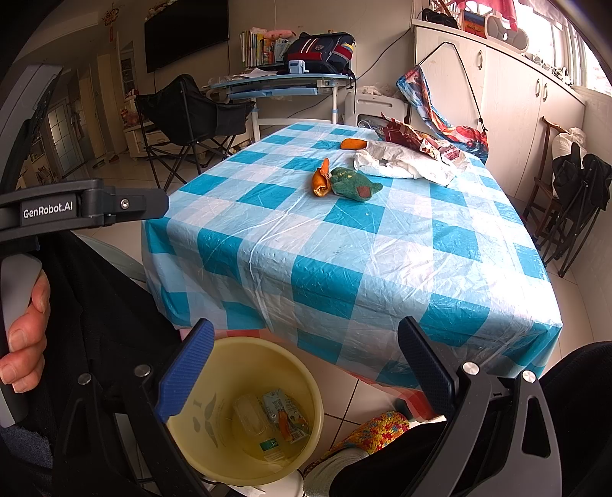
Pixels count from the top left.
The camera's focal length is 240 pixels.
Are the camera and the spot at pixel [453, 143] more than 2000 millimetres apart? Yes or no?

no

How far from the camera would you say the spot at pixel [290, 176] is?

306 millimetres

Tell me the distance from the camera to the spot at pixel [455, 137].

937 millimetres

Find the distance between the spot at pixel [406, 116] and the camera.

1056 millimetres

Is the spot at pixel [376, 351] nearer the camera than the spot at pixel [319, 171] is? Yes or no?

yes

What is the true 3D distance from the spot at pixel [290, 176] to the spot at pixel [406, 116]?

1161 millimetres

How far does the spot at pixel [453, 143] sit from the spot at pixel [376, 351]?

1242 millimetres

